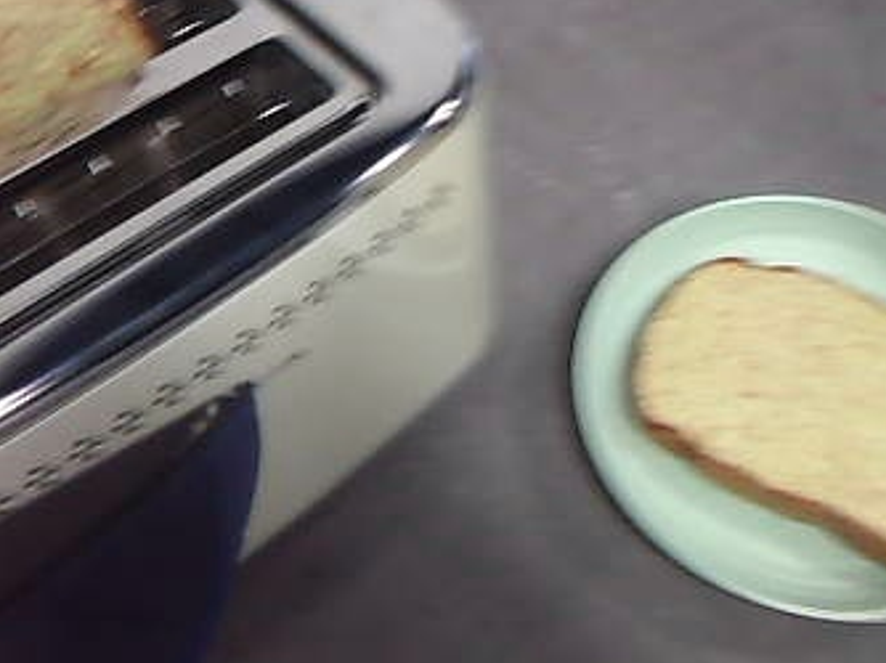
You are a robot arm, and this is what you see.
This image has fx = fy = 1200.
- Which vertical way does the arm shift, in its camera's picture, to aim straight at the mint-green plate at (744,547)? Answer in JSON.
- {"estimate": "down"}
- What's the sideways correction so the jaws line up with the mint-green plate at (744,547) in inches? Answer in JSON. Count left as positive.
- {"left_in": -2.1}
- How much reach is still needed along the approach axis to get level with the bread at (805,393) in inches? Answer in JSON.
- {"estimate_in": 13.0}
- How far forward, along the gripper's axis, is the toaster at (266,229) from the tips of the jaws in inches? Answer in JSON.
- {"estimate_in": 8.5}
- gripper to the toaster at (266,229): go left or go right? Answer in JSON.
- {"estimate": "left"}
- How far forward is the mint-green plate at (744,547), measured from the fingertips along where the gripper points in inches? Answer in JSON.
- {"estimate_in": 11.2}
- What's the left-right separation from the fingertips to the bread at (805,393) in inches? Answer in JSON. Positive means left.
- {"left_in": -3.3}
